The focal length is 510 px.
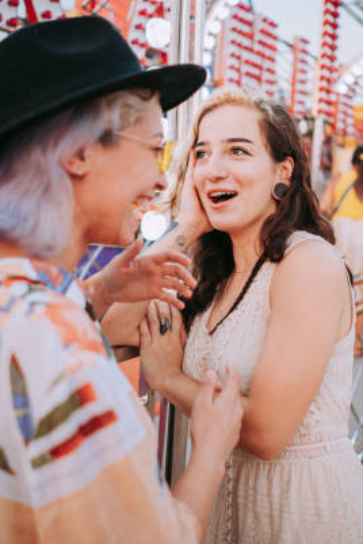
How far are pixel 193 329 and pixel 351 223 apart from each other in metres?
5.16

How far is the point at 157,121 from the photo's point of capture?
1.06 meters

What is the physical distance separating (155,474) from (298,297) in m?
0.66

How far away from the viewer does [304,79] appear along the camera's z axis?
38.2 feet

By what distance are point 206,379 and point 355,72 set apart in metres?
10.7

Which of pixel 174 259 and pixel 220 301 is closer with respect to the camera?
pixel 174 259

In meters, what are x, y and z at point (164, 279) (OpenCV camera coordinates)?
(-0.05, 0.02, 1.41)

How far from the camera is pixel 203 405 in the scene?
3.56 ft

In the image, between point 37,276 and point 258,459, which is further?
point 258,459

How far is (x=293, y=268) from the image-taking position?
1.36 m

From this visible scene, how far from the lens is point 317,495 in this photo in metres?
1.42

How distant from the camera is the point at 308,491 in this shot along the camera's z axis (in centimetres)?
143

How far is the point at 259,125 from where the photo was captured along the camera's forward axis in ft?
5.27

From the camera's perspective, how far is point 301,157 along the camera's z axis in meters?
1.68

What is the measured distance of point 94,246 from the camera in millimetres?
4516

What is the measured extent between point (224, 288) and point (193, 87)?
70 cm

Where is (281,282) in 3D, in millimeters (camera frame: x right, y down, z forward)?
(270, 27, 1363)

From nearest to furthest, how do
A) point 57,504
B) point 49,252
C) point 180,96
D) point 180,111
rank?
point 57,504, point 49,252, point 180,96, point 180,111

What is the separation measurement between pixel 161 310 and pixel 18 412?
0.92 metres

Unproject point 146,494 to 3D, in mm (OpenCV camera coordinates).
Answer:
(-49, 321, 755)

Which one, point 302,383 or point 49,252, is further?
point 302,383

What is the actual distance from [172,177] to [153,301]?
50 centimetres

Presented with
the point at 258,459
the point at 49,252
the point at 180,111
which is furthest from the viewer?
the point at 180,111
